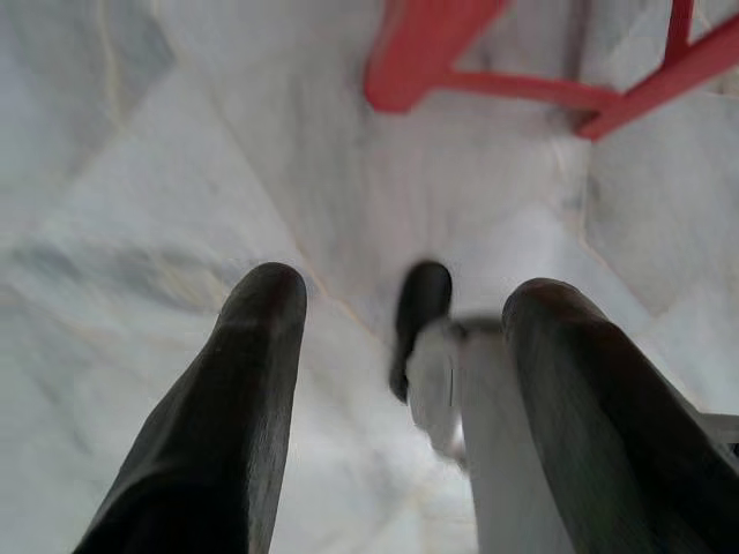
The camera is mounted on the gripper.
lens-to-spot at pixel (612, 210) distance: 0.661 meters
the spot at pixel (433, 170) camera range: 0.615 meters
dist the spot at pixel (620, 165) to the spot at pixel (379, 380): 0.453 meters
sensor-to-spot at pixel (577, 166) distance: 0.644 meters
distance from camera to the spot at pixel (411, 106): 0.567 meters
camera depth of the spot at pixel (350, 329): 0.628 meters
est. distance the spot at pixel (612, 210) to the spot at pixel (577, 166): 0.083 meters
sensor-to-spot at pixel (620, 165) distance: 0.654 meters
